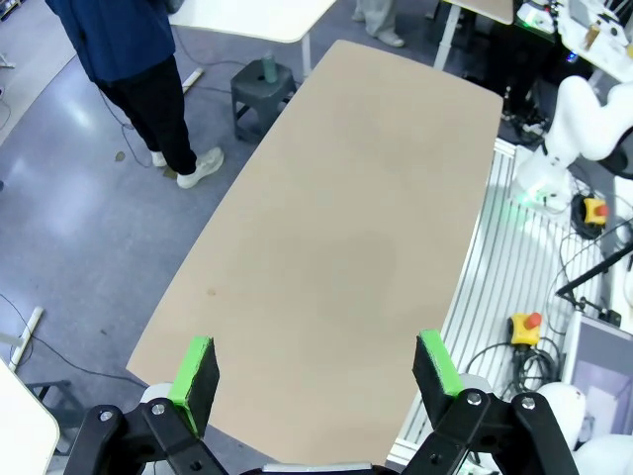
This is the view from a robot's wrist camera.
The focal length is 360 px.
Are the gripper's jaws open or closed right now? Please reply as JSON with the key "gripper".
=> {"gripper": "open"}
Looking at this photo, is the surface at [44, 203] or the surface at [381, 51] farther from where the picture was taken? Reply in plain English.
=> Comparing how far the surface at [44, 203] and the surface at [381, 51] are from the camera, the farther is the surface at [44, 203].
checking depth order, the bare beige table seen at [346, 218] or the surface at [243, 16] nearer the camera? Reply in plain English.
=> In the depth comparison of the bare beige table seen at [346, 218] and the surface at [243, 16], the closer one is the bare beige table seen at [346, 218].
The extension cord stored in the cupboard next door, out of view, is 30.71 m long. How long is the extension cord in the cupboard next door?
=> 30.71 m
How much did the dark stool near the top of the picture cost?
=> Can't tell from the photo.
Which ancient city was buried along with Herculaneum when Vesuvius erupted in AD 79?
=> Pompeii was buried by the eruption of Vesuvius in AD 79.
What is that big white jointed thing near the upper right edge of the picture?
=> It is a white robot arm.
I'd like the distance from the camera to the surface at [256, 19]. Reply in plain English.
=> The camera sees the surface at [256, 19] at a depth of 1.191m.
